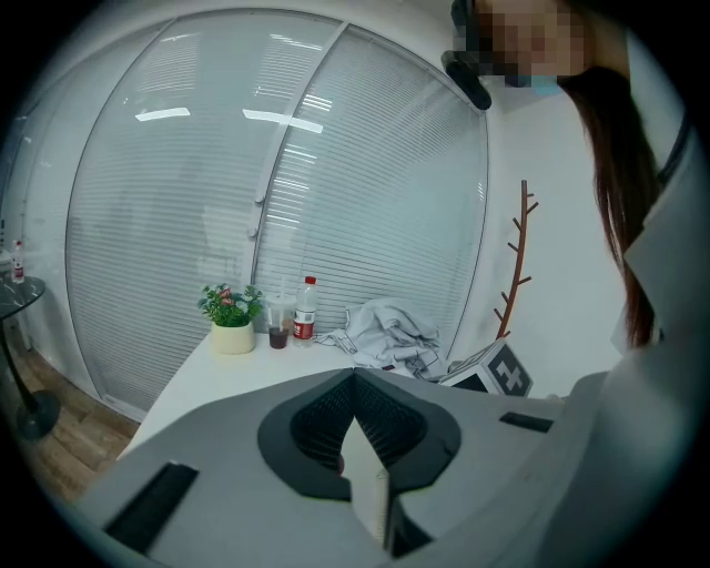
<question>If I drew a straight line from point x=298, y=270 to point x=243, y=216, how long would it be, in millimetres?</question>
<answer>About 251mm apart.</answer>
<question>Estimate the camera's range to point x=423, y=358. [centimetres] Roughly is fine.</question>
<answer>42cm, roughly.</answer>
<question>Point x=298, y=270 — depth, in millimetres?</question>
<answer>Point x=298, y=270 sits about 553mm away.</answer>
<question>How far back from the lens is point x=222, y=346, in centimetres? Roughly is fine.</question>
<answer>Maybe 36cm.</answer>
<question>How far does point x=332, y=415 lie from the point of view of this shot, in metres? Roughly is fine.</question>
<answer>Maybe 0.08m.</answer>
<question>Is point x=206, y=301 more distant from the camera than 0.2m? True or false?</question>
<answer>True</answer>
